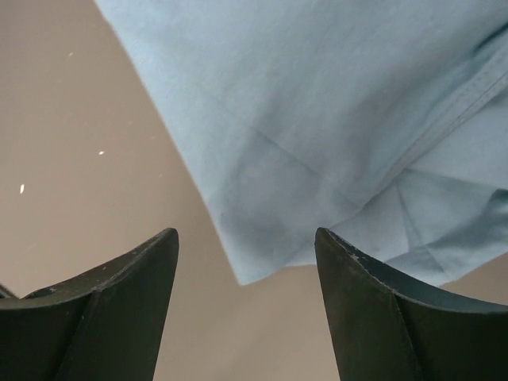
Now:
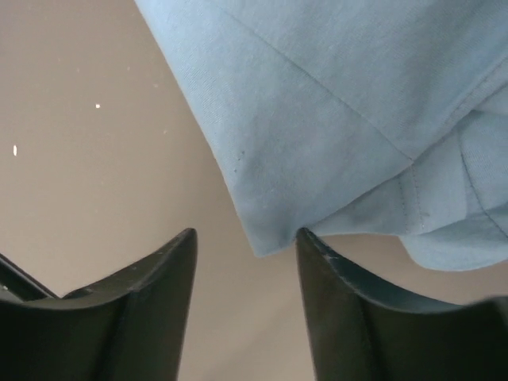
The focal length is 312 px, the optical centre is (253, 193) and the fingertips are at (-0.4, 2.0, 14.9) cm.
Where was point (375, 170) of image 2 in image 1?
[333, 214]
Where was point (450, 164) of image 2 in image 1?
[392, 209]
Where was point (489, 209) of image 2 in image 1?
[427, 243]
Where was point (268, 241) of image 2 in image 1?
[249, 271]
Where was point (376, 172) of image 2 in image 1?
[333, 217]
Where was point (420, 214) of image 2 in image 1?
[372, 249]
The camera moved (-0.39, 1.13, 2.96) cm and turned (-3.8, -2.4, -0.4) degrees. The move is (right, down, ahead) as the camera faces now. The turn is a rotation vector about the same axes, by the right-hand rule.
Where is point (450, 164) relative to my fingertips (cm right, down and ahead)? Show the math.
Match in image 1: (392, 209)
Lens distortion: small
With the camera's turn undone = (392, 209) rotated by (3.8, 2.4, 0.4) degrees = (408, 189)
Disparity in x = 408 - 450 = -42 px
Pixels from centre = 408 - 253 = 155 px
Depth = (focal length · move right - pixels from centre · move ahead) / disparity = (312 · (-0.39) - 155 · 2.96) / (-42) = (-121.68 - 458.8) / (-42) = -580.48 / (-42) = 13.8 cm
Right of the camera = (x - centre x) · depth / focal length = (450 - 253) · 13.8 / 312 = 8.7 cm
Down from the camera = (y - centre y) · depth / focal length = (164 - 193) · 13.8 / 312 = -1.3 cm
Offset = (right, down, depth) - fingertips = (8.7, -1.3, 13.8) - (-0.4, 2.0, 14.9) = (9.1, -3.3, -1.1) cm
Is that point where the fingertips would close? no
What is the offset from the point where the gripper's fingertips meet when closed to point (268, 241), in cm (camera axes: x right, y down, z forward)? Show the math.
Match in image 1: (249, 271)
Lens distortion: small
With the camera's turn undone = (249, 271) rotated by (3.8, 2.4, 0.4) degrees = (262, 249)
Disparity in y = 249 - 241 = 8 px, too small to triangulate
Depth ≈ 15.6 cm
Right of the camera = (x - centre x) · depth / focal length = (268 - 253) · 15.6 / 312 = 0.8 cm
Down from the camera = (y - centre y) · depth / focal length = (241 - 193) · 15.6 / 312 = 2.4 cm
Offset = (right, down, depth) - fingertips = (0.8, 2.4, 15.6) - (-0.4, 2.0, 14.9) = (1.2, 0.4, 0.7) cm
Is that point where the fingertips would close? yes
